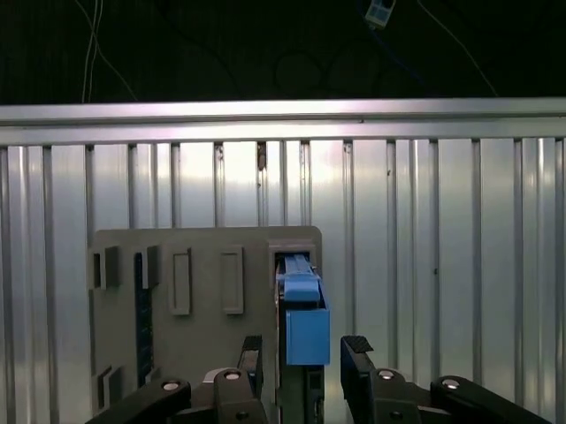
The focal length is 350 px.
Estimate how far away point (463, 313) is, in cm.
33.0
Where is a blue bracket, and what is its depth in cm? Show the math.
Location: (307, 313)
Opposite edges: (285, 312), (327, 307)
Span in the image = sqrt((327 - 285)^2 + (312 - 307)^2) = 42 px
Real span ≈ 2.1 cm
Distance = focal length * real span / span in the image = 350 * 2.1 / 42 = 17.5 cm
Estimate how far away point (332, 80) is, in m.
1.122
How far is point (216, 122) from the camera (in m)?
0.331
